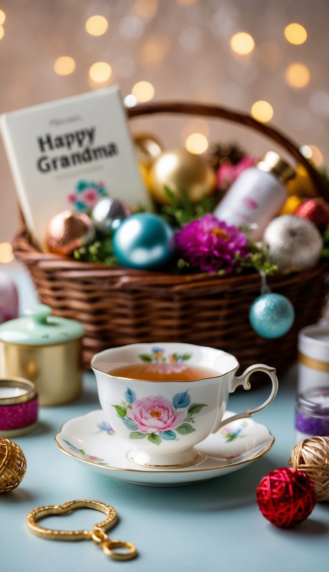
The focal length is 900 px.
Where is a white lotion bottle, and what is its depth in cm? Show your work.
Location: (256, 195)
Endpoints: (234, 224), (282, 160)
Apparent size = sqrt((282 - 234)**2 + (224 - 160)**2) = 80 px
Real size ~ 7.5 cm
Depth = focal length * real size / apparent size = 900 * 7.5 / 80 = 84.4 cm
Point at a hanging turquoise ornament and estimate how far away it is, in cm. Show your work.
Location: (270, 313)
Endpoints: (261, 271), (276, 337)
Apparent size = sqrt((276 - 261)**2 + (337 - 271)**2) = 68 px
Real size ~ 5.5 cm
Depth = focal length * real size / apparent size = 900 * 5.5 / 68 = 72.8 cm
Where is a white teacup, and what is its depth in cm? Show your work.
Location: (170, 401)
Endpoints: (102, 407), (276, 388)
Apparent size = sqrt((276 - 102)**2 + (407 - 388)**2) = 175 px
Real size ~ 11.8 cm
Depth = focal length * real size / apparent size = 900 * 11.8 / 175 = 60.7 cm
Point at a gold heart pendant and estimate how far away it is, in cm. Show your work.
Location: (82, 534)
Endpoints: (28, 512), (135, 547)
Apparent size = sqrt((135 - 28)**2 + (547 - 512)**2) = 113 px
Real size ~ 6.9 cm
Depth = focal length * real size / apparent size = 900 * 6.9 / 113 = 55.0 cm
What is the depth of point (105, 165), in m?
0.892
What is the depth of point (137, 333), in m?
0.765
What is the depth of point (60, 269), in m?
0.759
